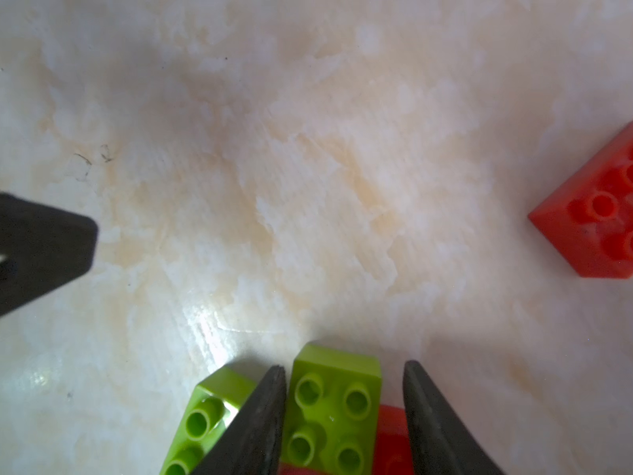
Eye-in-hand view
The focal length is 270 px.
Say the depth of the green brick at 336,380. approx. 0.09 m
